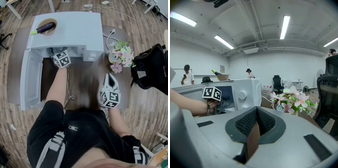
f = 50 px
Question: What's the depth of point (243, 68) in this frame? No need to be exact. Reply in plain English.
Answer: 3.6 m or so.

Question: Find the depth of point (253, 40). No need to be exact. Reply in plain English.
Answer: Estimated at 2.5 m.

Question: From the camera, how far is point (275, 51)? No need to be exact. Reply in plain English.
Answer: I'd say 2.8 m.

